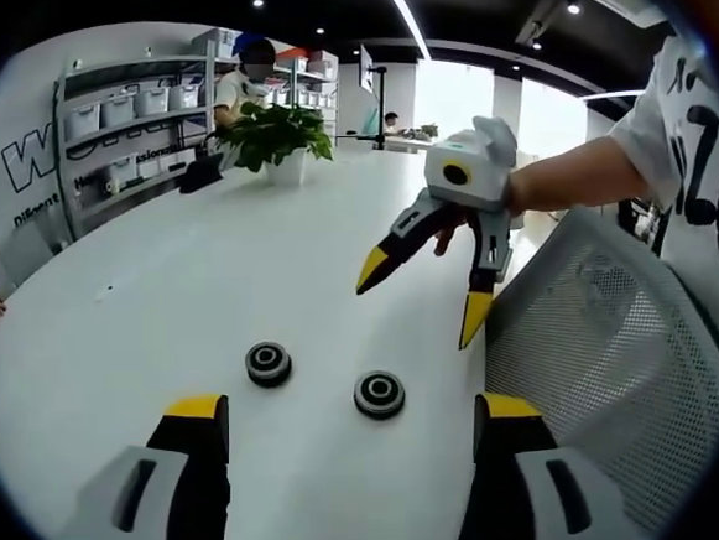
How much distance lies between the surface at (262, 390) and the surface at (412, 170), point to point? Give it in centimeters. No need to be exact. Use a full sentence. The real-world distance between the surface at (262, 390) and the surface at (412, 170) is approximately 111 centimeters.
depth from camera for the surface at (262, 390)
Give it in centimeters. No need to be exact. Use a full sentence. From the lens, the surface at (262, 390) is about 21 centimeters away.
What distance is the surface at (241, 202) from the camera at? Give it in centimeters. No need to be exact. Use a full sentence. The surface at (241, 202) appears at a camera distance of 68 centimeters.
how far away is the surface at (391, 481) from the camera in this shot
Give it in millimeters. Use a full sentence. The camera sees the surface at (391, 481) at a depth of 147 millimeters.
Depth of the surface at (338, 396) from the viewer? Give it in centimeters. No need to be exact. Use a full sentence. In camera coordinates, the surface at (338, 396) has a depth of 21 centimeters.
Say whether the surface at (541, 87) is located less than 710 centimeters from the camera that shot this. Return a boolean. True
